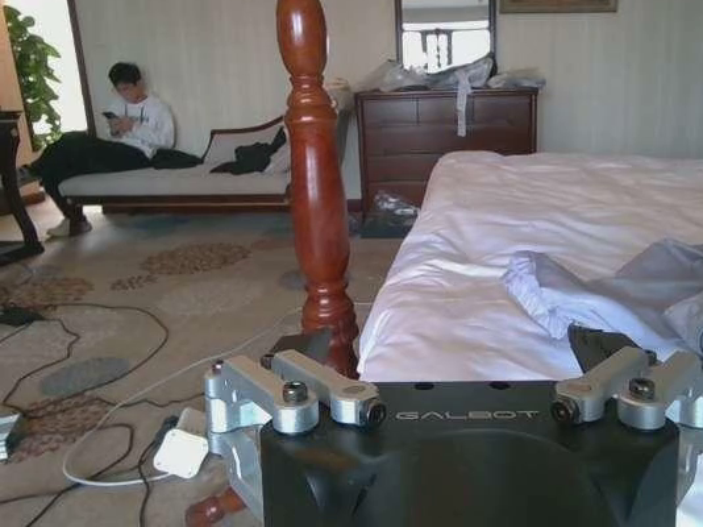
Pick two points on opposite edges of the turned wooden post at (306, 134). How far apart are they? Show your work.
Physical span ≈ 7.3 cm
Edge pixels: (290, 136), (334, 132)
Span in the image = √((334 - 290)² + (136 - 132)²) = 44 px
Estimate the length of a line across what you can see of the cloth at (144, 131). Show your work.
Physical span ≈ 40.2 cm
Edge pixels: (136, 105), (151, 155)
Span in the image = √((151 - 136)² + (155 - 105)²) = 52 px
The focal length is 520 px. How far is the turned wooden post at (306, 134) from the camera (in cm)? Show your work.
Depth = focal length · physical span / span in the image = 520 · 7.3 / 44 = 86.3 cm
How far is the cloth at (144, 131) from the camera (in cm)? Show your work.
Depth = focal length · physical span / span in the image = 520 · 40.2 / 52 = 402.0 cm
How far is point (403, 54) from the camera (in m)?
3.71
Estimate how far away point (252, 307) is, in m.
2.20
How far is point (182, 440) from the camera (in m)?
1.21
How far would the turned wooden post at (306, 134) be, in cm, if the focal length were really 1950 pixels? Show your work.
Depth = focal length · physical span / span in the image = 1950 · 7.3 / 44 = 323.5 cm
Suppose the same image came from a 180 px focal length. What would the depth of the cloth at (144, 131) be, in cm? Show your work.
Depth = focal length · physical span / span in the image = 180 · 40.2 / 52 = 139.2 cm
